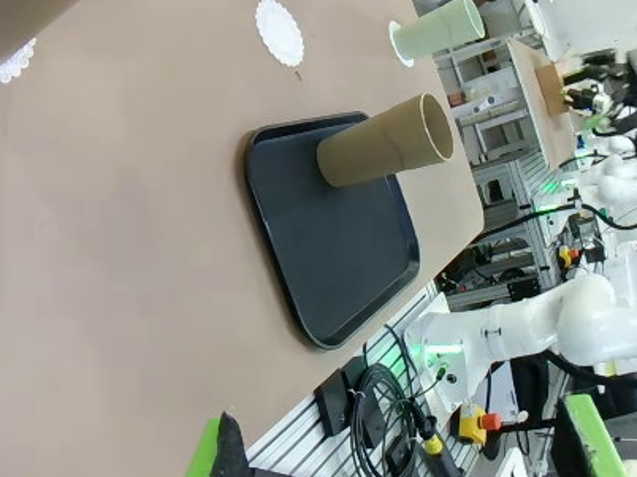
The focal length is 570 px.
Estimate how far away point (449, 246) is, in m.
1.041
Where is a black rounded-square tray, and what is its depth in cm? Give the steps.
Location: (341, 244)
Endpoints: (300, 122), (368, 317)
Apparent span = √((368 - 300)² + (317 - 122)²) = 207 px
True span ≈ 26.3 cm
Distance = focal length · true span / apparent span = 570 · 26.3 / 207 = 72.4 cm
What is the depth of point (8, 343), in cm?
34.4
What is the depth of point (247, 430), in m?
0.522
